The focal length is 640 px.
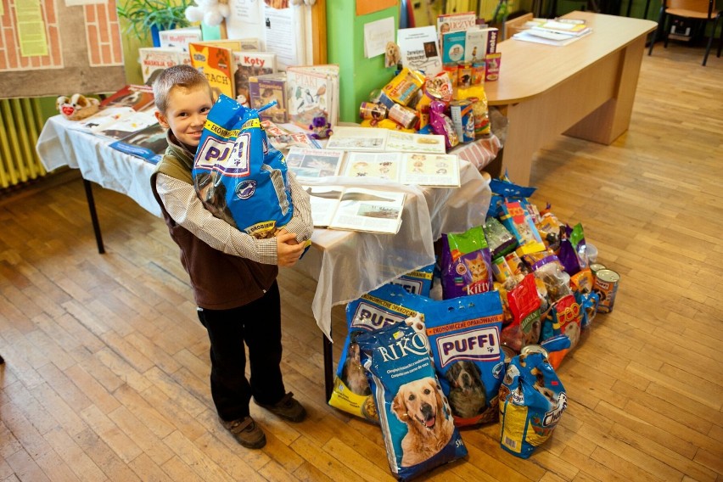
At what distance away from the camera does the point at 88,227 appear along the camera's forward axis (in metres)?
3.28

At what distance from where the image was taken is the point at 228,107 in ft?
4.94

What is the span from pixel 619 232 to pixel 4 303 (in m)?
2.88

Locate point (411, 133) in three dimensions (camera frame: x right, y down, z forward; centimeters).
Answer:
(19, -42, 250)

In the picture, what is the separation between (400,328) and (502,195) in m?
1.01

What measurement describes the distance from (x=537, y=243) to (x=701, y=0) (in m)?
4.53

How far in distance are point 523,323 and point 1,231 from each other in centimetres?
263

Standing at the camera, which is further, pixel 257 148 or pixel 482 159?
pixel 482 159

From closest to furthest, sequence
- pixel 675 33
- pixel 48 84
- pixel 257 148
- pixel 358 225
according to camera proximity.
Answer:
pixel 257 148
pixel 358 225
pixel 48 84
pixel 675 33

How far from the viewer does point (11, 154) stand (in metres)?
3.45

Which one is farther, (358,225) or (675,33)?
(675,33)

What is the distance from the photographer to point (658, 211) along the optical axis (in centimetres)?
342

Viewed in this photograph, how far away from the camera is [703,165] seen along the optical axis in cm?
395

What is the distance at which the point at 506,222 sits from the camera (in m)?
2.61

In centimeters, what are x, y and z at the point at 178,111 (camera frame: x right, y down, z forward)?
(-44, -31, 154)

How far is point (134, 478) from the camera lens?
6.40ft

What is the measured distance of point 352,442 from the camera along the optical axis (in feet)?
6.79

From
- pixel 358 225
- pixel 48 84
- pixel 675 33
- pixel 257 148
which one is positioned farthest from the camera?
pixel 675 33

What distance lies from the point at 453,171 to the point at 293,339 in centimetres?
91

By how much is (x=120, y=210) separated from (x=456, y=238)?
1982 mm

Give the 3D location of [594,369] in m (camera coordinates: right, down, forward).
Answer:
(0.86, 0.47, 2.36)

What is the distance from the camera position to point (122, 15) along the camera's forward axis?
330cm

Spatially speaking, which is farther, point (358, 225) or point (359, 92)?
point (359, 92)
